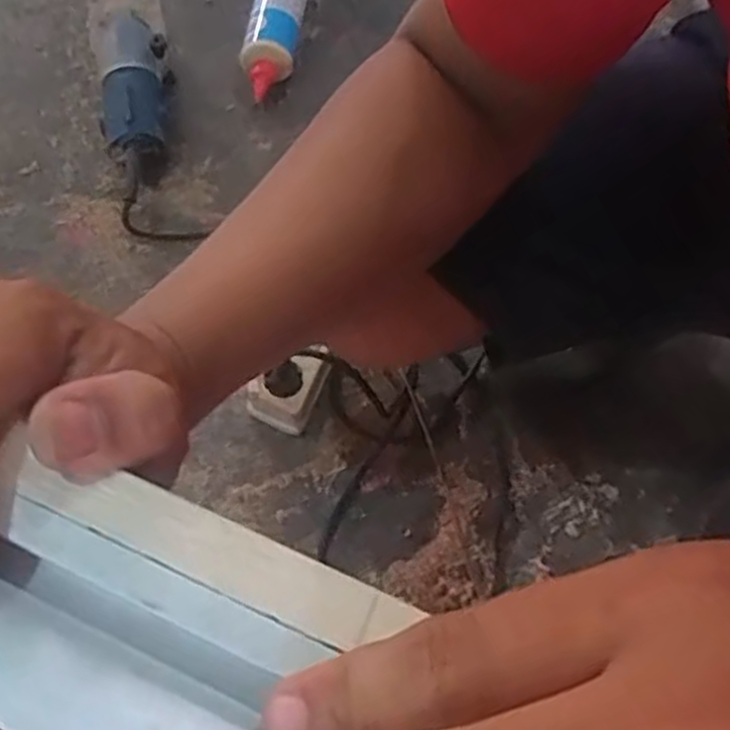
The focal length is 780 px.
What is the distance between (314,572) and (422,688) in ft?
0.159

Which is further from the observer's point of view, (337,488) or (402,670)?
(337,488)

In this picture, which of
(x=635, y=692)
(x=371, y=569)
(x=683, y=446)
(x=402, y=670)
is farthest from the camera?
(x=683, y=446)

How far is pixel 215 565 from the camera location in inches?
7.62

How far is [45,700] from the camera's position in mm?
182

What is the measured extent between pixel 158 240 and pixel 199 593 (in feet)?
2.332

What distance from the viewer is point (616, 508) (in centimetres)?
78.0

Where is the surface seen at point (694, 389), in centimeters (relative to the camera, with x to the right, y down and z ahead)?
(33.9, 2.4, 84.2)

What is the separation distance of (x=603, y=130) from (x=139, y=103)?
55.8cm

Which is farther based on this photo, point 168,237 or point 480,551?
point 168,237

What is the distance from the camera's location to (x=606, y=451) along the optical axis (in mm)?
847

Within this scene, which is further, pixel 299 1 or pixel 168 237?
pixel 299 1

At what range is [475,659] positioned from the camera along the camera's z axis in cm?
15.1

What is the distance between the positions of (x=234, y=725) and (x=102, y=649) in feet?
0.121

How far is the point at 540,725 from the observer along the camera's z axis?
0.442ft

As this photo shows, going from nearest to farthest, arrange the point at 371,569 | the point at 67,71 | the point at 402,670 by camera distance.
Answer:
the point at 402,670, the point at 371,569, the point at 67,71

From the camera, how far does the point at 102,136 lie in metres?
0.888

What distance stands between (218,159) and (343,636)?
780 mm

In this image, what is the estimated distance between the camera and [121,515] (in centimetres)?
19.7

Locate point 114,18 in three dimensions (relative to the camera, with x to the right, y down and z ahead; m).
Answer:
(-0.290, -0.401, 0.860)

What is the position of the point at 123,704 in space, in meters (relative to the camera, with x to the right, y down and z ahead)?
(-0.057, 0.080, 0.185)

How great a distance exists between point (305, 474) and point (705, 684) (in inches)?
25.67

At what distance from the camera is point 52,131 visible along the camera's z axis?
89.4cm
